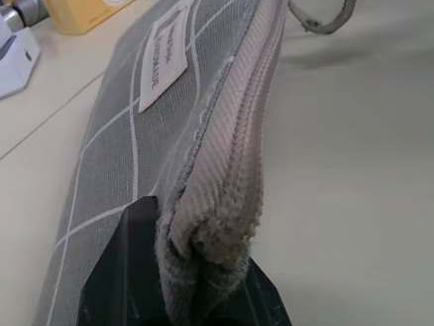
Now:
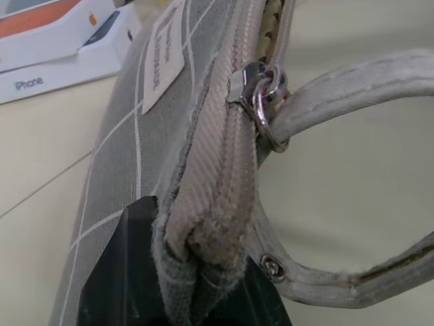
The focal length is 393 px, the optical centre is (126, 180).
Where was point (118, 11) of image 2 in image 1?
[15, 35]
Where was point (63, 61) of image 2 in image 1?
out of view
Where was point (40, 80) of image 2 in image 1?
out of view
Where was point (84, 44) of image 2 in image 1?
out of view
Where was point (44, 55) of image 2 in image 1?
out of view
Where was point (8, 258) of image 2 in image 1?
out of view
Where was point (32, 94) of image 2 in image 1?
out of view
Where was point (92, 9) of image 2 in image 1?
out of view
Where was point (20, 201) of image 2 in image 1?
out of view
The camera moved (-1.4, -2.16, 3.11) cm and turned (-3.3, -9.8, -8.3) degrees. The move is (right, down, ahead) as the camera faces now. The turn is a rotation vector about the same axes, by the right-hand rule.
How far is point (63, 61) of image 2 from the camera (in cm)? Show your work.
In image 1: out of view, so can't triangulate
Depth by eye ≈ 33.5 cm
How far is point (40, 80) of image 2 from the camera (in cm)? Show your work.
In image 1: out of view, so can't triangulate
Depth by eye ≈ 35.0 cm
